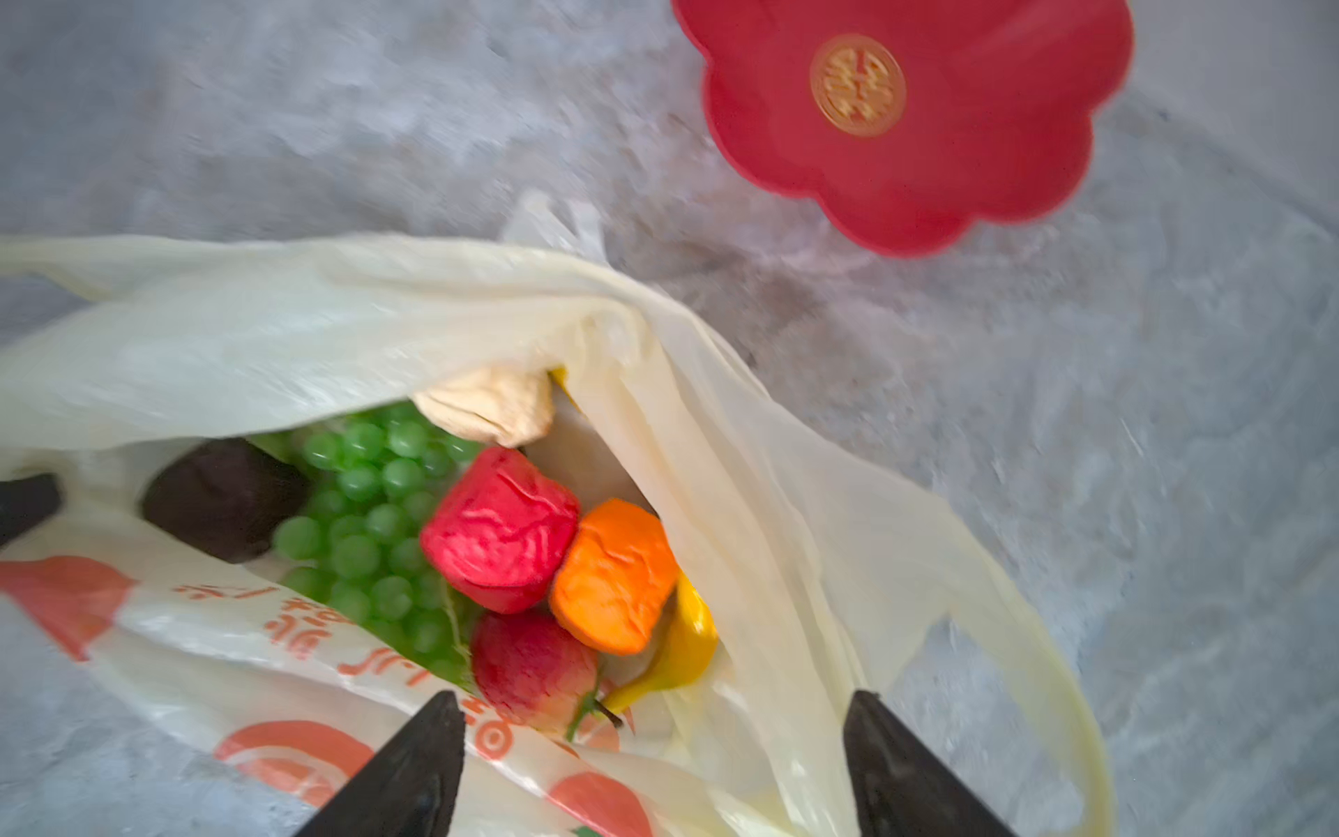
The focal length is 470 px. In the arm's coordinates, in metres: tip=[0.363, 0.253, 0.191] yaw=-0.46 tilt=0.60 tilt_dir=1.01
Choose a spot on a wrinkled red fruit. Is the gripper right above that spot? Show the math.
Wrinkled red fruit: at (537, 669)
Spot straight below the gripper: (632, 602)
Error right in the picture ≈ -0.043 m
Error up in the picture ≈ -0.032 m
Picture right, in the arm's axes = (cos(yaw), sin(yaw)) = (cos(-0.46), sin(-0.46)) = (0.896, -0.444)
Picture up, in the arm's axes = (-sin(yaw), cos(yaw)) = (0.444, 0.896)
Move = error right × picture right + error up × picture up = -0.043 × (0.896, -0.444) + (-0.032) × (0.444, 0.896) = (-0.053, -0.010) m
New position = tip + move = (0.363, 0.253) + (-0.053, -0.010) = (0.310, 0.243) m
Length of the move = √((-0.053)² + (-0.010)²) = 0.054 m
Lined up (within 0.02 m)? 0.054 ≥ 0.02, so no
